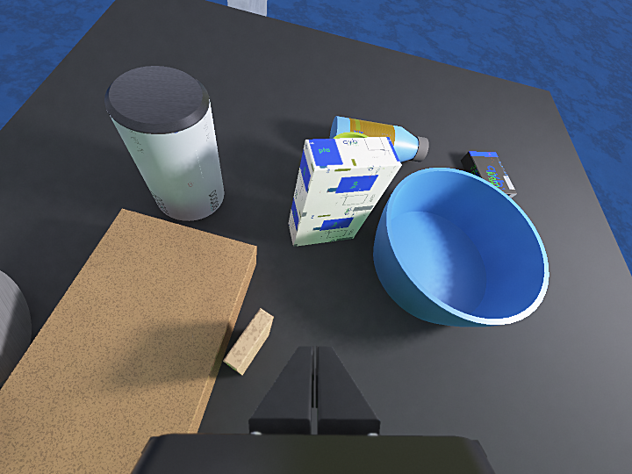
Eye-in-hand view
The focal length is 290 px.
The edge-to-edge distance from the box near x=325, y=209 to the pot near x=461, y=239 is 1.2 centimeters.
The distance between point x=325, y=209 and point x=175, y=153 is 12.0 centimeters.
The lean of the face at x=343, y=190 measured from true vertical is 0 degrees.
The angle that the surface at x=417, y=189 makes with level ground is 81 degrees.
